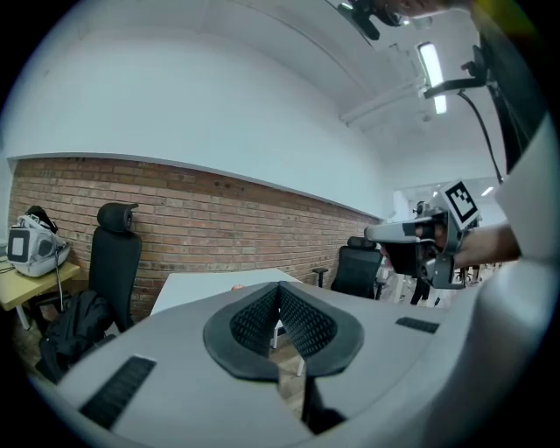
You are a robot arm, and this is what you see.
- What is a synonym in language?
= A synonym is a word that means the same or nearly the same as another word.
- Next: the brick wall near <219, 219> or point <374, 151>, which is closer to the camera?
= brick wall near <219, 219>
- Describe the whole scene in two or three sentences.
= A wide, round fisheye view shows a room with a brick wall that is white higher up. There are black office chairs, a white table, and a yellowish table on the left with a white bag-like object on it. Dark gripper fingers are at the bottom center, and another device with a black-and-white square marker is on the right.
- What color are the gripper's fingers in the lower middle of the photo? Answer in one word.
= Black
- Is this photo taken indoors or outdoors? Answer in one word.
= Indoors
